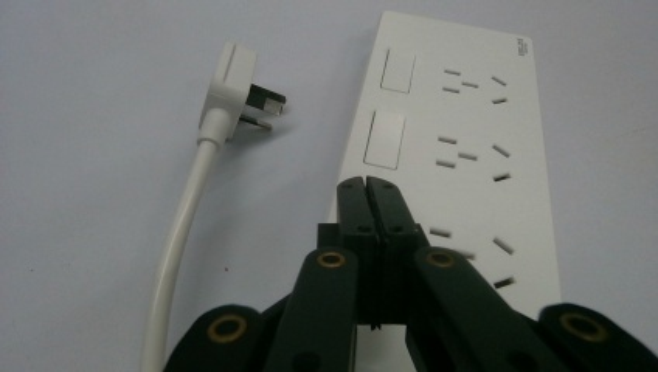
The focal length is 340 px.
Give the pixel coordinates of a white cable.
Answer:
(182, 233)

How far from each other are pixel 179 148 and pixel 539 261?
6.43 inches

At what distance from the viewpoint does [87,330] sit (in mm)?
124

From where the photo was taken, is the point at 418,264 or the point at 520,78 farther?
the point at 520,78

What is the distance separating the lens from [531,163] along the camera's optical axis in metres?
0.14

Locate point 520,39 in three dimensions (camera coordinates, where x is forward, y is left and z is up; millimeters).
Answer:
(183, -105, 80)

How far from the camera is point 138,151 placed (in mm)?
165

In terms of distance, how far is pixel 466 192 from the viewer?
0.435 feet

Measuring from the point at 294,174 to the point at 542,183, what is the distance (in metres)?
0.11

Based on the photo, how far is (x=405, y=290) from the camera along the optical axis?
7.7cm

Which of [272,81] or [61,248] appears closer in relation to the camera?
[61,248]

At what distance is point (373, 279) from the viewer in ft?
0.26

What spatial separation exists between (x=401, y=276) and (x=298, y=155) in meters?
0.10

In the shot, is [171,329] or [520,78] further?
[520,78]

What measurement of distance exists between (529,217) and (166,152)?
0.536 feet

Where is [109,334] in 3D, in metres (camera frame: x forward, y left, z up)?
(0.124, 0.082, -0.055)

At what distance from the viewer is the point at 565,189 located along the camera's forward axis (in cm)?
16.5

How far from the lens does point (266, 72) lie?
0.645 ft
